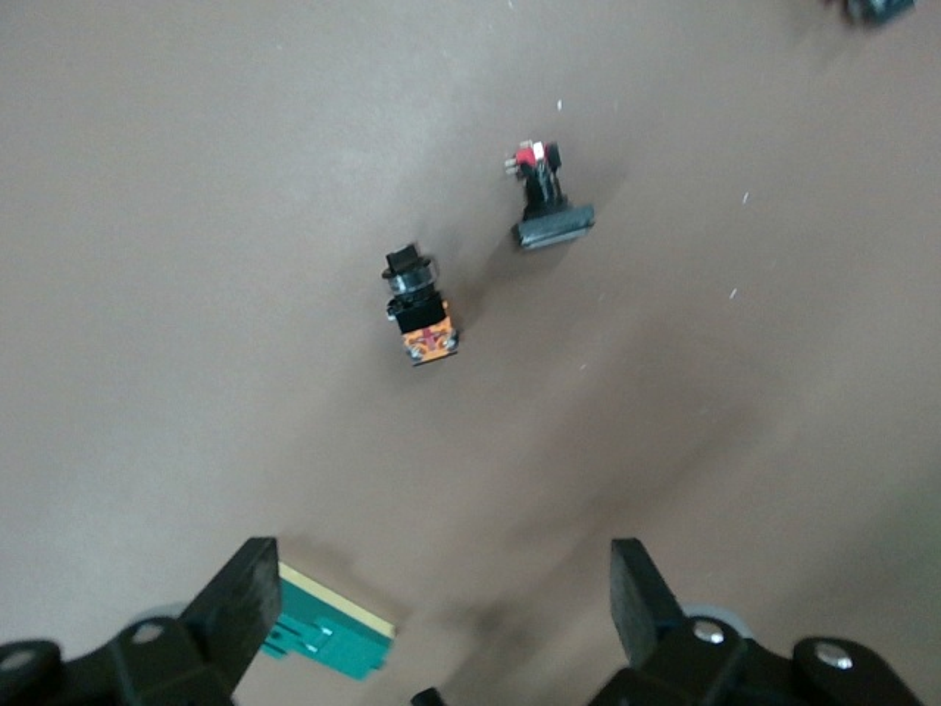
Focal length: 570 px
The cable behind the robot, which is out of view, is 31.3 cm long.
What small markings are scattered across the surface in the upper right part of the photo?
There are a few small white flecks scattered on it.
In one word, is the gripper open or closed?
Open
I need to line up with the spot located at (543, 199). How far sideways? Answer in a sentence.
To be in line with the spot located at (543, 199), the fingertips should slide 57 mm to the right.
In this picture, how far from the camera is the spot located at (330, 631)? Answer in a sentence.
From the viewpoint of this photo, the spot located at (330, 631) is 452 mm away.
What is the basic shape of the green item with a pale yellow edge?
Rectangular, like a block
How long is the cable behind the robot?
31.3 cm
